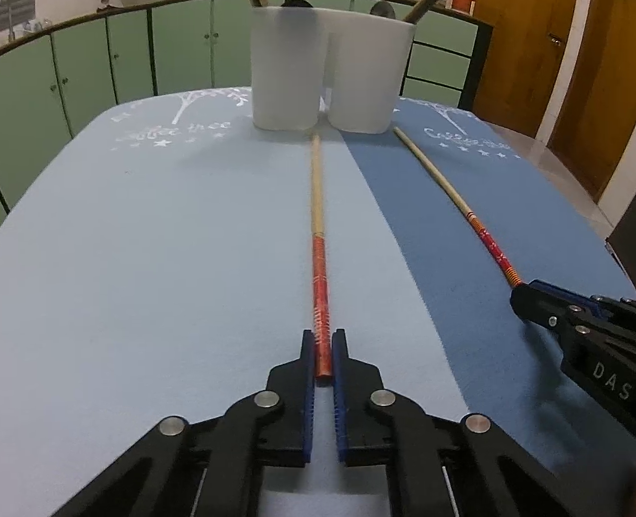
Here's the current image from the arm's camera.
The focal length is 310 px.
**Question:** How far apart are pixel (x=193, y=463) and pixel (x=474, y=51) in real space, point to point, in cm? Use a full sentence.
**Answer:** Pixel (x=474, y=51) lies at a distance from pixel (x=193, y=463) of about 203.4 cm.

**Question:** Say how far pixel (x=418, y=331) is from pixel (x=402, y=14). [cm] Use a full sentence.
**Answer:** A string stretched from pixel (x=418, y=331) to pixel (x=402, y=14) would measure 183.7 cm.

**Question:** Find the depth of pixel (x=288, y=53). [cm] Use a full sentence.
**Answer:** Pixel (x=288, y=53) appears at a camera distance of 22.2 cm.

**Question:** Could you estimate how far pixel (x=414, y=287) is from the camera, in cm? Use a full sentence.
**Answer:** The photo places pixel (x=414, y=287) at a depth of 15.6 cm.

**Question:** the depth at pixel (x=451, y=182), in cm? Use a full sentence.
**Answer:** The camera sees pixel (x=451, y=182) at a depth of 24.0 cm.

